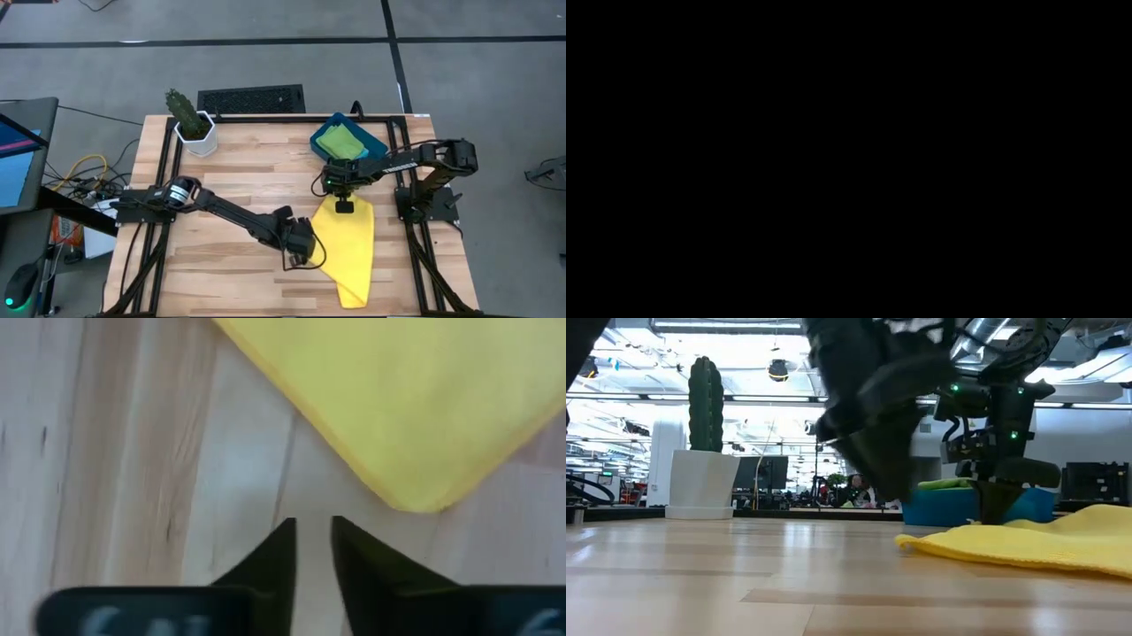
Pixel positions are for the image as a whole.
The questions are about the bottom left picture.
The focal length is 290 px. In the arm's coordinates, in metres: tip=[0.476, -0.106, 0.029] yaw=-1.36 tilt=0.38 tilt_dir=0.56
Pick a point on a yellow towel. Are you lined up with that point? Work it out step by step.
Yellow towel: pixel (398, 398)
Spot straight below the gripper: (315, 521)
Offset right in the picture ≈ 0.037 m
Offset up in the picture ≈ 0.055 m
Picture right, in the arm's axes = (cos(yaw), sin(yaw)) = (cos(-1.36), sin(-1.36)) = (0.209, -0.978)
Picture up, in the arm's axes = (-sin(yaw), cos(yaw)) = (0.978, 0.209)
Move = offset right × picture right + offset up × picture up = 0.037 × (0.209, -0.978) + 0.055 × (0.978, 0.209) = (0.062, -0.025) m
Target = tip + move = (0.476, -0.106) + (0.062, -0.025) = (0.538, -0.131) m
Distance to move = √(0.062² + (-0.025)²) = 0.067 m
Lined up (within 0.02 m)? 0.067 ≥ 0.02, so no
